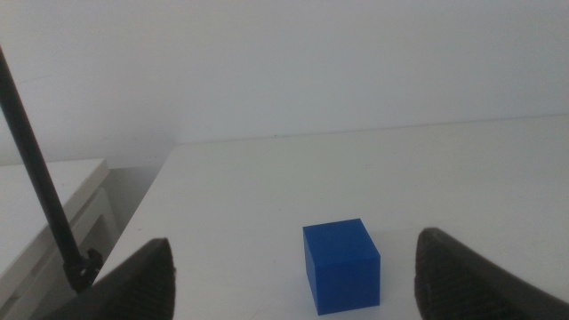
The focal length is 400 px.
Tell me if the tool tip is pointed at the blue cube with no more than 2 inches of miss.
No.

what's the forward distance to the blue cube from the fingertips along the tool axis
5.8 inches.

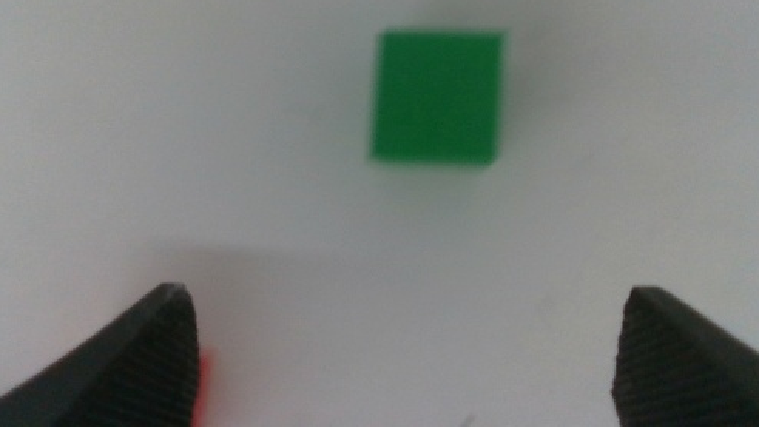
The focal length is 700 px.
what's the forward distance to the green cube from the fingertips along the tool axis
6.1 inches.

